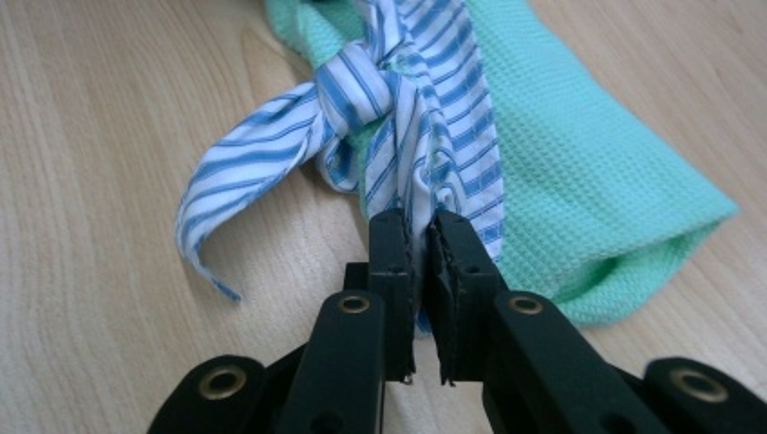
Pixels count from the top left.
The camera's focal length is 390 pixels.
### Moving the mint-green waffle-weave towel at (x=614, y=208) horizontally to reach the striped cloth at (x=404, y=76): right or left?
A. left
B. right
A

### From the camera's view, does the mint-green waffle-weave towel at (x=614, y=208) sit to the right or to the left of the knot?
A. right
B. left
A

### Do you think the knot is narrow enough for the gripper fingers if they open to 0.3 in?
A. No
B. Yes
A

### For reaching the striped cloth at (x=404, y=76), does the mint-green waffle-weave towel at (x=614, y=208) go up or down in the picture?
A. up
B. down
A

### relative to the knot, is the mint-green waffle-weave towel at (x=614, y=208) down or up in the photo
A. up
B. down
B

